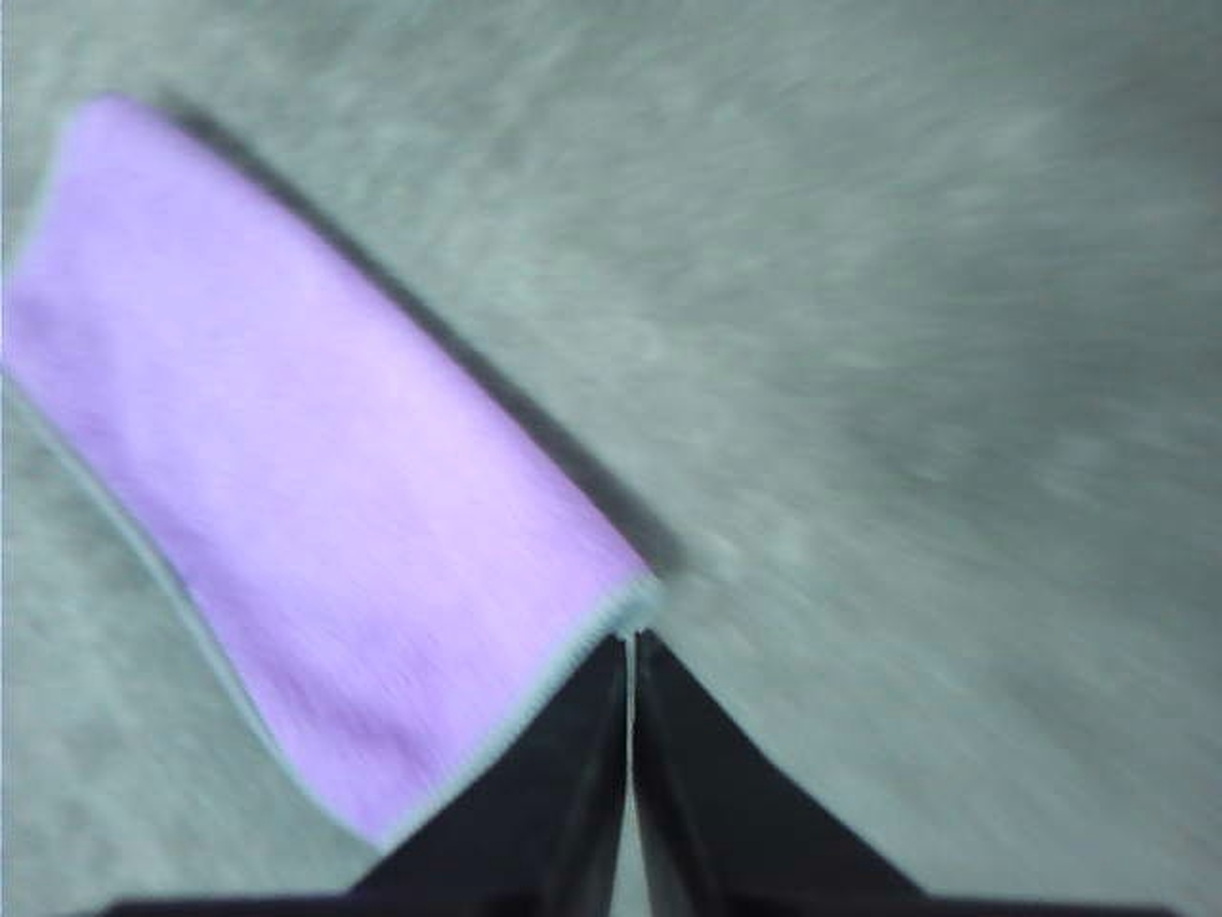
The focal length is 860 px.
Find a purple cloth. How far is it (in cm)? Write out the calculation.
Location: (401, 577)
Edges: (164, 557), (403, 318)
Apparent size = √((403 - 164)² + (557 - 318)²) = 338 px
True size ≈ 10.9 cm
Depth = focal length · true size / apparent size = 860 · 10.9 / 338 = 27.7 cm
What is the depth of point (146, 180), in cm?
27.5
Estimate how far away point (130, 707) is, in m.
0.290
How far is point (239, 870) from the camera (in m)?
0.274
